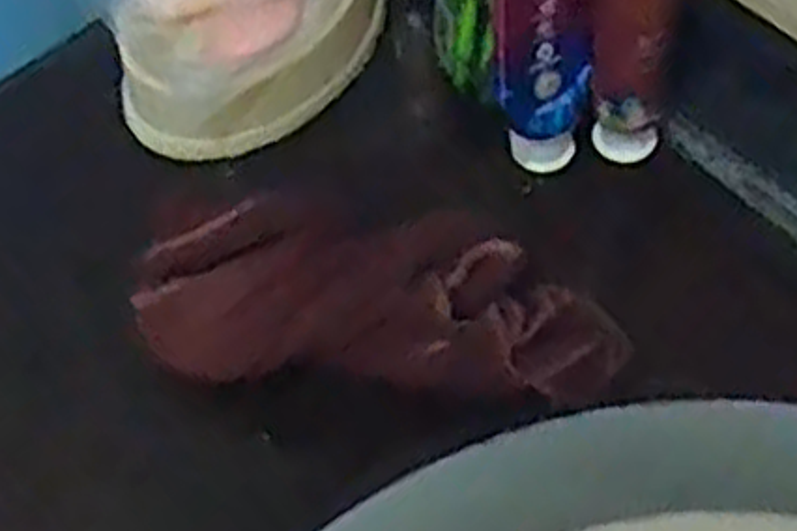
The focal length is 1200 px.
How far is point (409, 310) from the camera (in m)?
0.464
